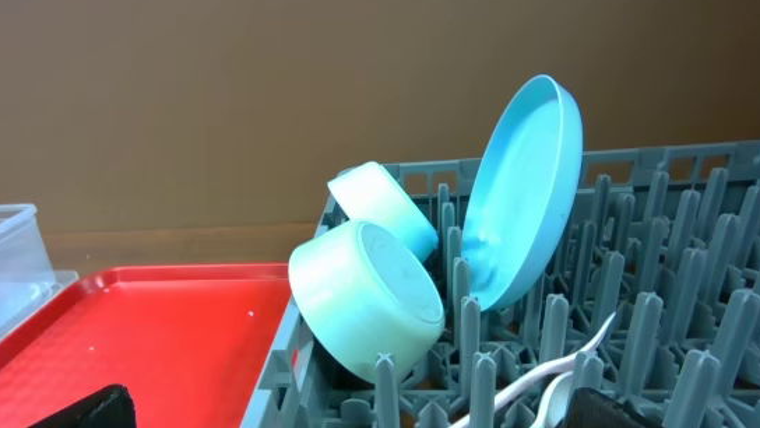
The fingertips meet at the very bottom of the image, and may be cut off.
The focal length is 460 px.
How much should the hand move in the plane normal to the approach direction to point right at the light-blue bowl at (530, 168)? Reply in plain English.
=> The alignment correction needed for the light-blue bowl at (530, 168) in the gripper's frame is 14.9 centimetres to the right and 3.1 centimetres down.
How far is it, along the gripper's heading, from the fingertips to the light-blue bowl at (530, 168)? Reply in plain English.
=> Along where the gripper points, the separation between its tips and the light-blue bowl at (530, 168) is 30.2 centimetres.
